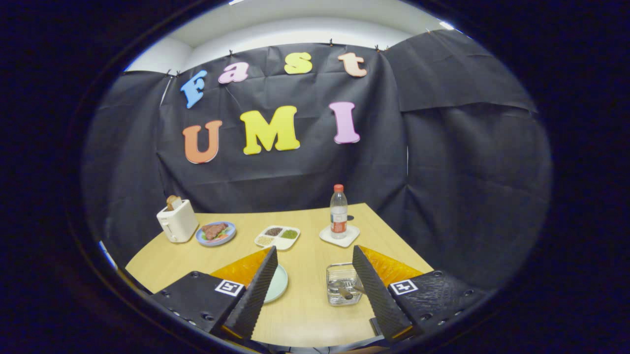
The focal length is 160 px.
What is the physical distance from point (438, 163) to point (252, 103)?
3.771 feet

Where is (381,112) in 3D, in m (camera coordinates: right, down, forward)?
(0.403, -0.514, 0.891)

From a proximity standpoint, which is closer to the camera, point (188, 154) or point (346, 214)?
point (346, 214)

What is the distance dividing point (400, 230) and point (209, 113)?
1636 mm

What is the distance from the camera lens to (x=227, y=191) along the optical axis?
2.882ft

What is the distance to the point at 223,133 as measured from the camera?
0.805m

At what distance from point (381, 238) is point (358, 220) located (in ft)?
0.573

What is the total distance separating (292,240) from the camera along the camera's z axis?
0.539 m

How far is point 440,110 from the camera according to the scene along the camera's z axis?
0.569m

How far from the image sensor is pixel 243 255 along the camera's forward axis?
0.444 metres

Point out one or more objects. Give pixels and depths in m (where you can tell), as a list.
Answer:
- clear wire cutlery holder [342,283]
- pale green round plate [276,283]: 0.319 m

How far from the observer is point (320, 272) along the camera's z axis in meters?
0.377

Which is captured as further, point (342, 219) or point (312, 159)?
point (312, 159)

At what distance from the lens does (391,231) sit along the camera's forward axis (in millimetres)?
536

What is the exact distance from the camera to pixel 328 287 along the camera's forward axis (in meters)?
0.279

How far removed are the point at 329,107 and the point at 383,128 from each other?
372 millimetres

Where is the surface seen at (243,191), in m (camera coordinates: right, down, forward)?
(-0.469, 0.076, 0.899)
